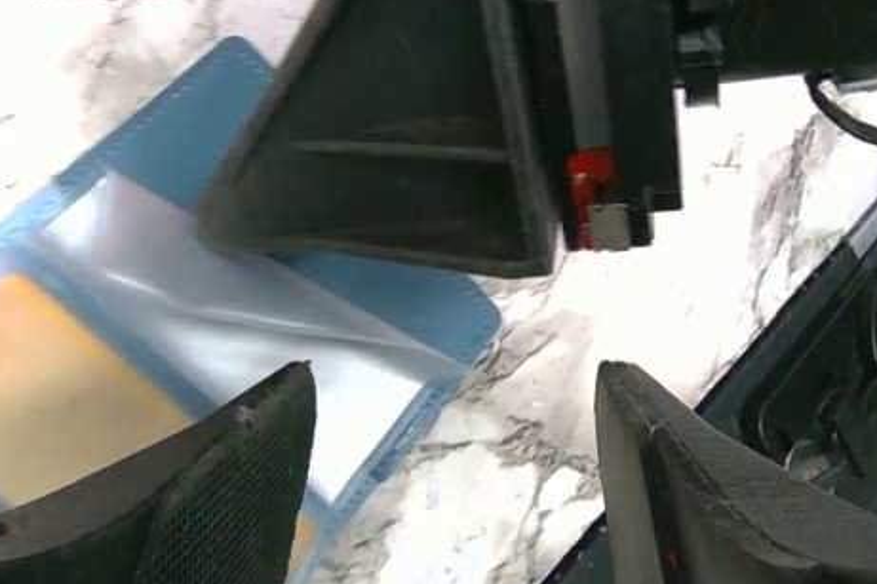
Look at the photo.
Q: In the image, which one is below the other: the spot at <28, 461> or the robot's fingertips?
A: the spot at <28, 461>
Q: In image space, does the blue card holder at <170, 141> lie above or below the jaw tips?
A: above
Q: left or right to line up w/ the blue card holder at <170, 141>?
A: left
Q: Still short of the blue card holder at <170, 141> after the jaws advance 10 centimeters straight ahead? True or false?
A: false
